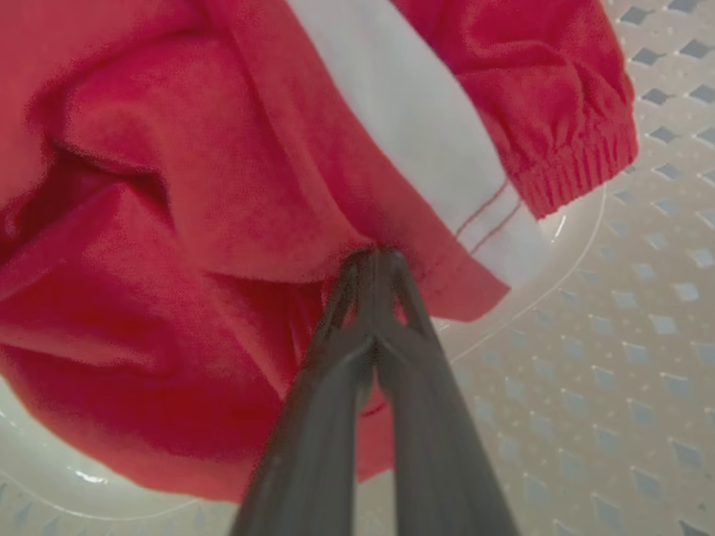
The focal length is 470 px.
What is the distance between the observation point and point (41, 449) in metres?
0.195

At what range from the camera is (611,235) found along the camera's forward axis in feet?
0.588

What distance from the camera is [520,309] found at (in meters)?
0.195

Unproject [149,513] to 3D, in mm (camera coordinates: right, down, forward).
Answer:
(-84, 100, 201)

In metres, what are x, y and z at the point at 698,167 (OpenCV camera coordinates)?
(0.105, -0.031, 0.138)

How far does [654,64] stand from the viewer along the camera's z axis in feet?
0.434

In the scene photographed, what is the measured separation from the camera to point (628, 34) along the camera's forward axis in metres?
0.134

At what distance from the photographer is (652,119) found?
0.144m

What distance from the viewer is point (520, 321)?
0.194m

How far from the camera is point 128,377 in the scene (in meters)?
0.140

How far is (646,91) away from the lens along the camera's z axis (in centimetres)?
14.1
